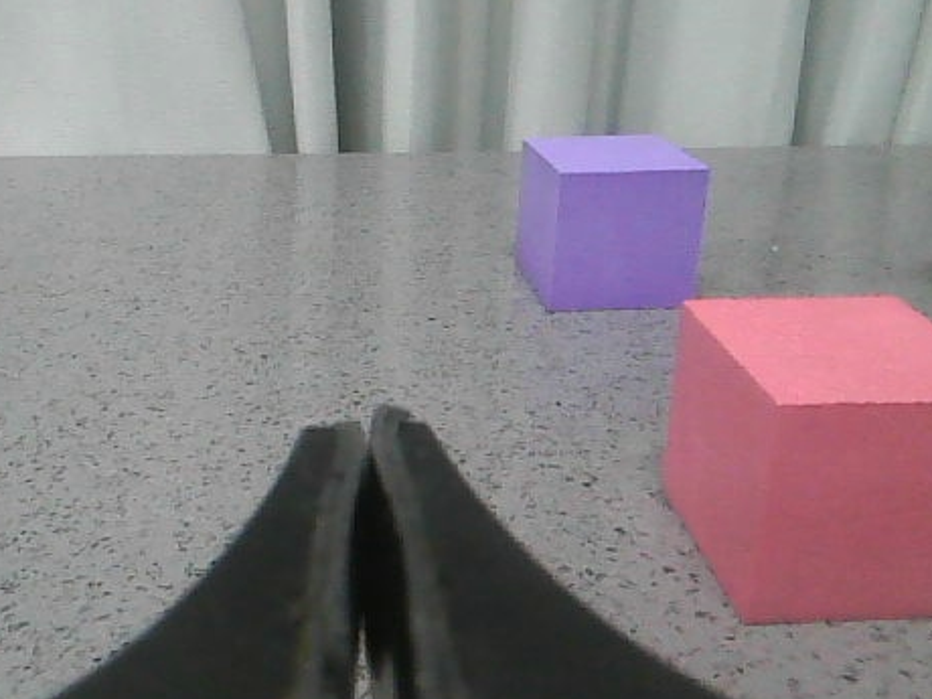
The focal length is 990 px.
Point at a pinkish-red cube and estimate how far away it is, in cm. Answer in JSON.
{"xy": [835, 467], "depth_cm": 22.3}
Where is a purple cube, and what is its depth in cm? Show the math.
Pixel: (610, 203)
Edges: (519, 222), (702, 222)
Size in pixels = 702 - 519 = 183 px
Real size ≈ 8.0 cm
Depth = focal length × real size / size in pixels = 990 × 8.0 / 183 = 43.3 cm
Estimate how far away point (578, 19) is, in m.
0.649
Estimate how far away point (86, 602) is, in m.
0.244
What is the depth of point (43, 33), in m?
0.630
